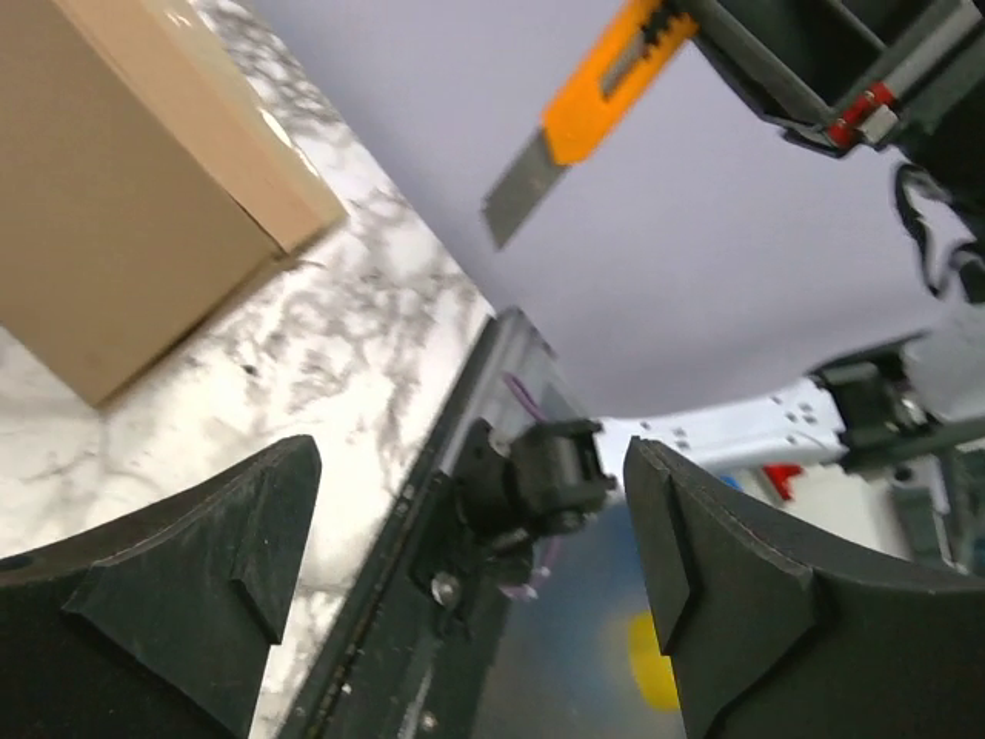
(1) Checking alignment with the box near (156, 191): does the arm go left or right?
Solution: left
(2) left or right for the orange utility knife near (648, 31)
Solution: right
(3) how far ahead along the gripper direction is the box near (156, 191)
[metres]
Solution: 0.140 metres
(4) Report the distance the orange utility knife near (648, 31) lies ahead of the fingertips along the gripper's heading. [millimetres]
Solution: 133 millimetres
